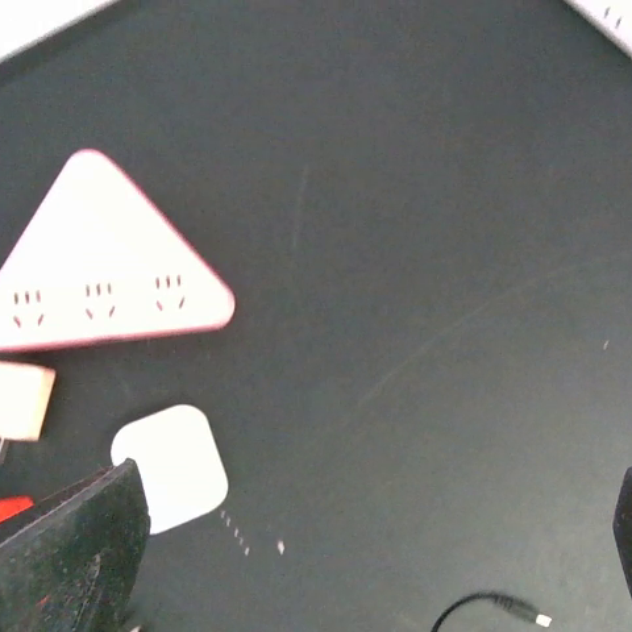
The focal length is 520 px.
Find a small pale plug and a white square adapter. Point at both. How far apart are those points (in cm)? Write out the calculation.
Small pale plug: at (3, 403), depth: about 30.0 cm
White square adapter: at (174, 462), depth: about 30.9 cm
Gap in the image plane: about 10.5 cm
Depth gap = 30.9 - 30.0 = 0.9 cm
Distance = sqrt(gap in the image plane^2 + depth gap^2) = sqrt(10.5^2 + 0.9^2) = 10.5 cm
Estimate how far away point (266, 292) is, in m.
0.357
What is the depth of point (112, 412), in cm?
32.9
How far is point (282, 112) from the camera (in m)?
0.394
